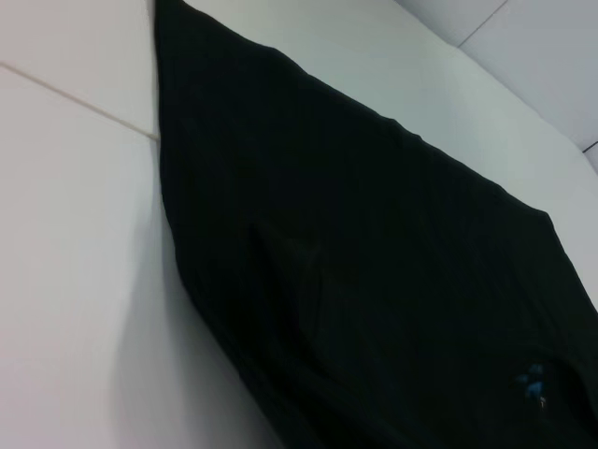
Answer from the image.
The depth of the point at (x=595, y=187) is 100.4 centimeters.
Going straight from the shirt seen at (x=373, y=281) to the point at (x=565, y=251) covers 40.4 centimeters.
The range from the camera to the point at (x=467, y=159) is 64.2 centimeters.
